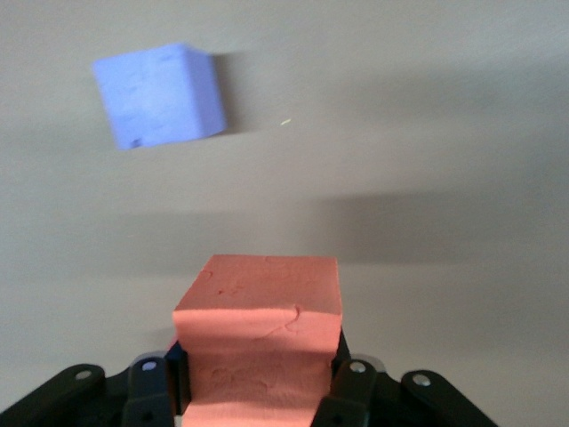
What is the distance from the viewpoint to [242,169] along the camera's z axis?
0.29m

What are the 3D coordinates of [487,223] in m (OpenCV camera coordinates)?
(0.168, 0.005, 0.286)

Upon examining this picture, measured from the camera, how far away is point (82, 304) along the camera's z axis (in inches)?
14.31

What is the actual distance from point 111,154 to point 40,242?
12.9cm

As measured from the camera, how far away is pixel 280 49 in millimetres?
257

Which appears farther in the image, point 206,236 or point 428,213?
point 206,236

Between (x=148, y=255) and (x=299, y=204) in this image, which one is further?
(x=148, y=255)

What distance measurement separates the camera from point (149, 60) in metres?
0.22

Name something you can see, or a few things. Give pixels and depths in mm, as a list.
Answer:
- small matte orange foam-like cube (259, 334): 126 mm

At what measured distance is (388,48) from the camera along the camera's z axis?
0.818 ft

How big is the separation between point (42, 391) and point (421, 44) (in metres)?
0.28

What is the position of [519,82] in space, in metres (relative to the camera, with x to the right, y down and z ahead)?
(0.169, -0.098, 0.248)

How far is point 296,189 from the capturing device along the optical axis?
11.58 inches

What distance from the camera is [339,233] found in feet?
1.00

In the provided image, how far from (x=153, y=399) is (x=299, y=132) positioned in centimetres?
22.5

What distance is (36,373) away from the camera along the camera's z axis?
40.7 centimetres

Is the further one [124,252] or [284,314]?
[124,252]

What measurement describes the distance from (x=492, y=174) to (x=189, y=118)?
234 millimetres
